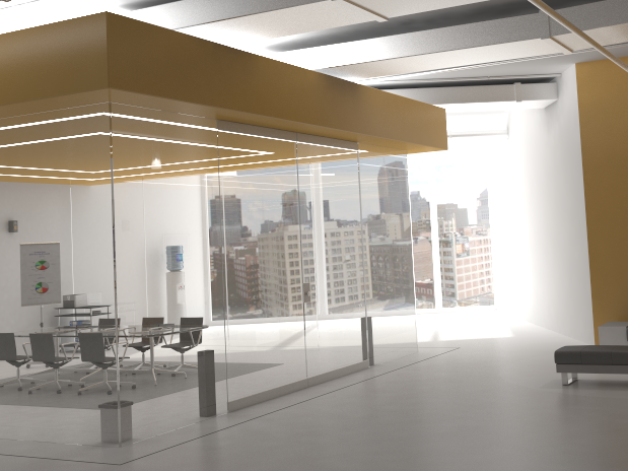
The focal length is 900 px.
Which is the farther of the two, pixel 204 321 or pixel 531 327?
pixel 531 327

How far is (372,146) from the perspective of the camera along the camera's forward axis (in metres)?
13.6

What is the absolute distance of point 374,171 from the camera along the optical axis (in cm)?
1364

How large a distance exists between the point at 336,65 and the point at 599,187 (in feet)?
16.9

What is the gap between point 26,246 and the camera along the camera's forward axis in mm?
9332

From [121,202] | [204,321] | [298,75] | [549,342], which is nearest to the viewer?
[121,202]

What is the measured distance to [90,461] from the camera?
8228mm

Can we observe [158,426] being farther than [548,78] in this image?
No

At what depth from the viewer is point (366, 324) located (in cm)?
1318

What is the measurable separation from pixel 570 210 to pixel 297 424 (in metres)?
7.53

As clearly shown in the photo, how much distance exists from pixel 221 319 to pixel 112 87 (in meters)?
3.16

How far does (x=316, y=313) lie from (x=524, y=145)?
313 inches

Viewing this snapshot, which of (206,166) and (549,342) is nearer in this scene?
(206,166)

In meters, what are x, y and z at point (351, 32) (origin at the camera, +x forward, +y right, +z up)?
(11.42, 0.48, 2.60)

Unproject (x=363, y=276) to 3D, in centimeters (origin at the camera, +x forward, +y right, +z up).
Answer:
(1317, 73, -60)

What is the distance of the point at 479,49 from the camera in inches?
412

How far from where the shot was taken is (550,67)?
14.3 metres

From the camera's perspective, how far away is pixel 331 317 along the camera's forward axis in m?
12.3

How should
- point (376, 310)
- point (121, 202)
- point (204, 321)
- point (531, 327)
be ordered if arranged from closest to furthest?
1. point (121, 202)
2. point (204, 321)
3. point (376, 310)
4. point (531, 327)

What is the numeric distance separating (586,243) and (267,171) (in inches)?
228

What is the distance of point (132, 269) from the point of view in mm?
8962

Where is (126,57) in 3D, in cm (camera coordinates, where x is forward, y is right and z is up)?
(826, -172, 163)

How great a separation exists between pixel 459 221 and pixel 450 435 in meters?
14.2
